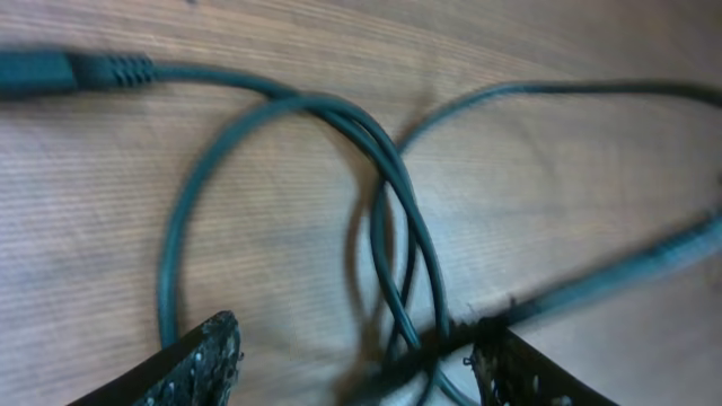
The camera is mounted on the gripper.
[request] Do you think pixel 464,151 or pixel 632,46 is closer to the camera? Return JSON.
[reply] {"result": "pixel 464,151"}
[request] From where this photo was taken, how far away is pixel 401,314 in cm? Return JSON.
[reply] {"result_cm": 16.2}
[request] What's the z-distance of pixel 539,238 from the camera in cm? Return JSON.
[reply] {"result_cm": 22.9}
